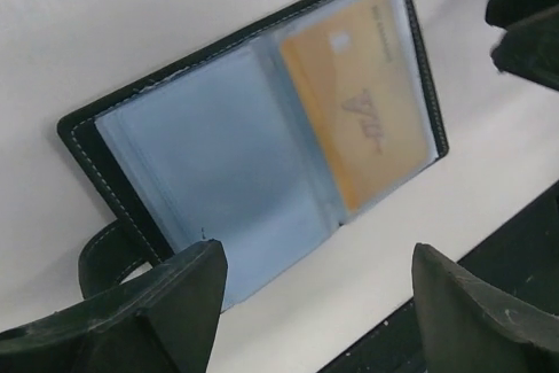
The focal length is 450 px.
Would a sleeve tailored to the card holder at pixel [258, 144] be too loose on the gold card at pixel [346, 60]?
Yes.

Two boxes are each made to snugly fit one item, the gold card at pixel [346, 60] or the card holder at pixel [258, 144]. Which box is made for the card holder at pixel [258, 144], the smaller box or the bigger box?
The bigger box.

